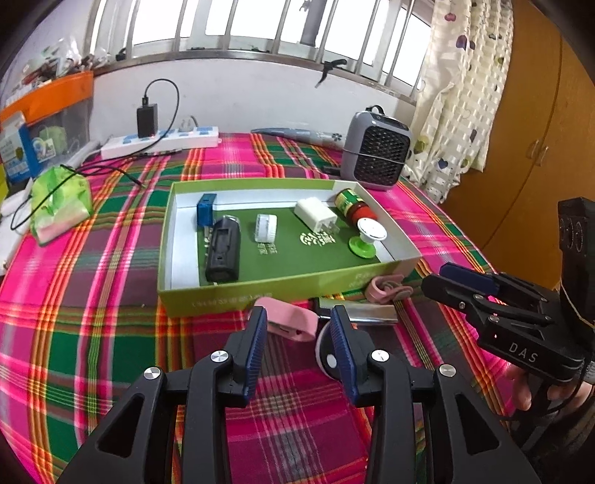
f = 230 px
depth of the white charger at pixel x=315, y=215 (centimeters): 24.6
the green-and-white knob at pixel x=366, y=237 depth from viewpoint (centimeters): 23.0
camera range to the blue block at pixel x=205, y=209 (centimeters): 19.4
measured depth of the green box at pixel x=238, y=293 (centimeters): 15.2
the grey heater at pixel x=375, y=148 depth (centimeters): 32.0
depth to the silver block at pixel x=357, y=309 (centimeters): 18.1
